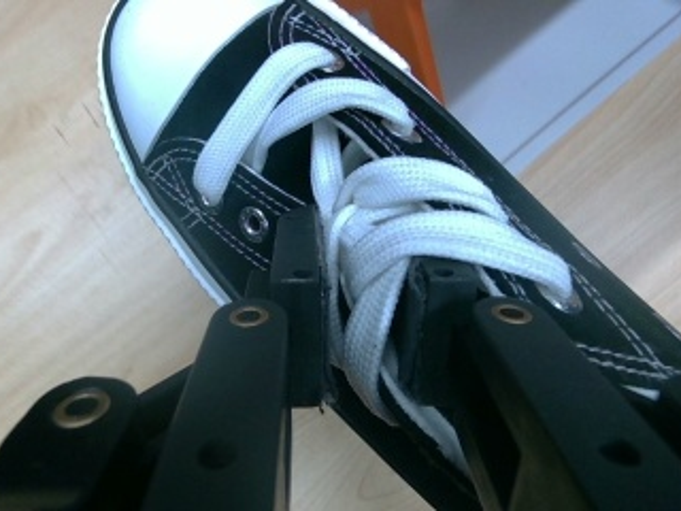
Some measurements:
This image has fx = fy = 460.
Q1. Give the 3D distance separating the spot at (590, 175) and the spot at (447, 475). [m] Number only.
A1. 0.227

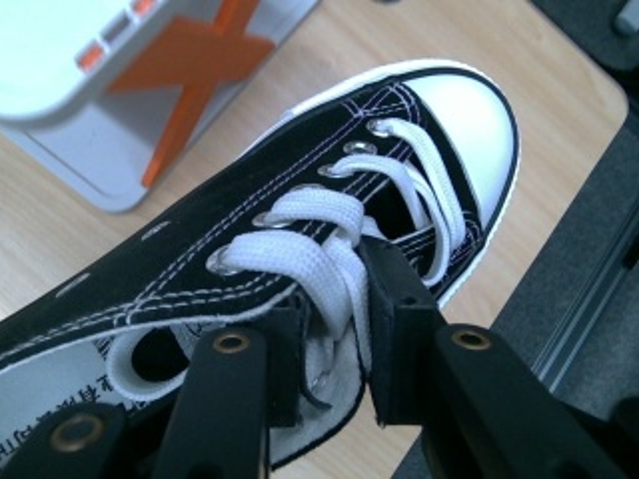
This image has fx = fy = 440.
Q2. Give the 3D distance separating the spot at (278, 246) and the spot at (558, 290). [m] Number only.
A2. 1.219

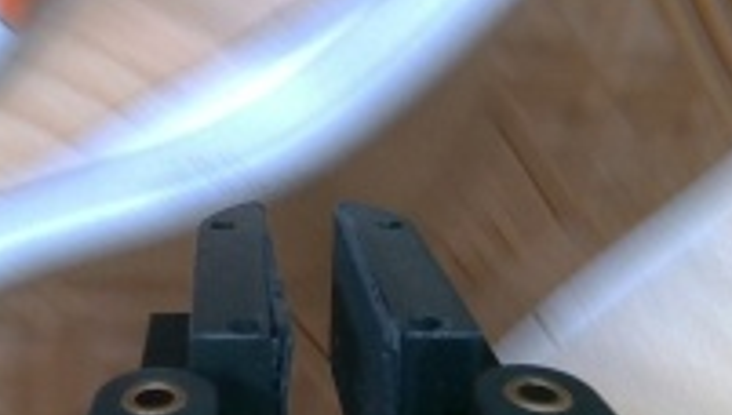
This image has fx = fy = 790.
Q3. Give the 3D distance separating the spot at (671, 351) and the spot at (559, 187). [m] Number only.
A3. 0.047

